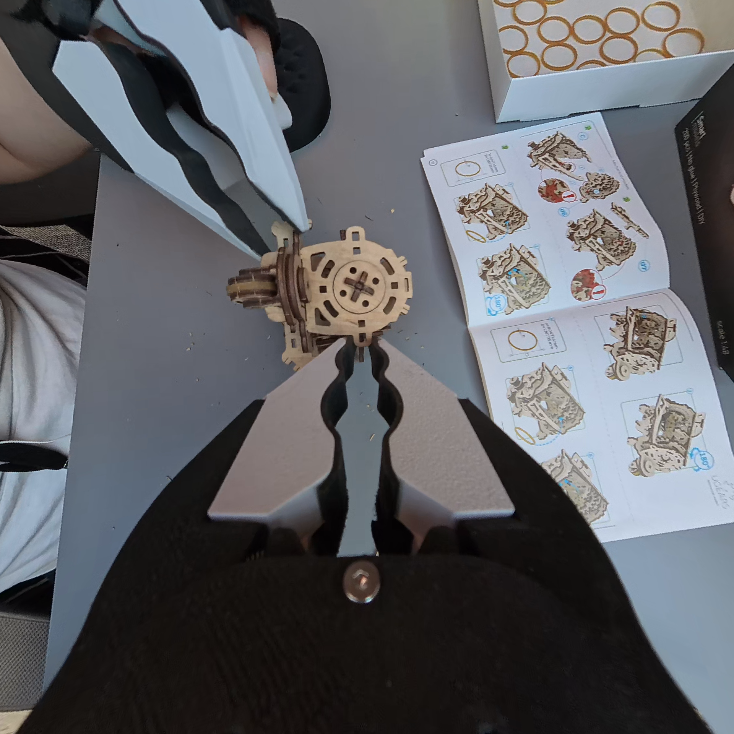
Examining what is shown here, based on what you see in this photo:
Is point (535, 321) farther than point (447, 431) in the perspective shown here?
Yes

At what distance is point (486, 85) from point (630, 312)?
0.22 metres

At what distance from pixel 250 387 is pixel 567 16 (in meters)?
0.41

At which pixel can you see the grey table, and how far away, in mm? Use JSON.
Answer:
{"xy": [159, 358], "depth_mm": 240}

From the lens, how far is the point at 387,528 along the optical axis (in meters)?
0.20

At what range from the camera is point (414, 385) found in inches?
4.00

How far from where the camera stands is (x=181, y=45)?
0.343 ft

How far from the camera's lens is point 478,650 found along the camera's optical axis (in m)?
0.04

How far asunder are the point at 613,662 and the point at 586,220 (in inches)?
10.21

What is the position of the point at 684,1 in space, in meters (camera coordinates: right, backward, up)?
(0.261, -0.252, 0.299)

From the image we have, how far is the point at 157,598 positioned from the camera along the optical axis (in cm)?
5.2

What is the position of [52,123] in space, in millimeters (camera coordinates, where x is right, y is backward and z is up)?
(-251, -246, 195)

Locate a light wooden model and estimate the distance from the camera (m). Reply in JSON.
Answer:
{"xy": [349, 286], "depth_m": 0.141}

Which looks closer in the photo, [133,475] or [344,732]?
[344,732]

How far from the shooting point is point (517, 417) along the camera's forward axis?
206mm

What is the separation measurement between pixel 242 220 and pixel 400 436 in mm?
123

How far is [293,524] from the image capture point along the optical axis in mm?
66

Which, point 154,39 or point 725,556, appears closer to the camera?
point 154,39

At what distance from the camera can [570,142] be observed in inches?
9.38

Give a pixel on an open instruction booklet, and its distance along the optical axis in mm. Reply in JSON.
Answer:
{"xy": [556, 317], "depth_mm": 216}
